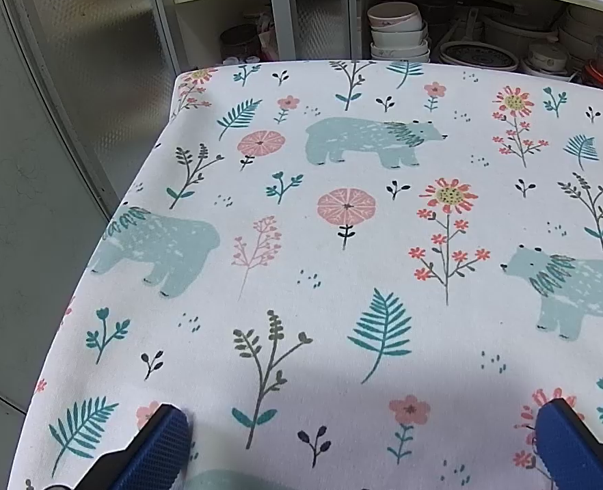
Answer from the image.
Please report the distance between the lens and point x=90, y=446. (Unit: inches)
4.4
Work out whether point x=517, y=178 or the white cloth @ x=437, y=303 is the more distant one.
point x=517, y=178
Of point x=448, y=128 and point x=455, y=479, which one is farther from the camera?
point x=448, y=128
ok so point x=334, y=286 and point x=536, y=397, which one is further away from the camera in this shot
point x=334, y=286
What is the distance between the camera and point x=249, y=333, in inches?
5.3
Now find how far point x=90, y=446 is from the white cloth @ x=437, y=303. (Unit: inches)
4.9
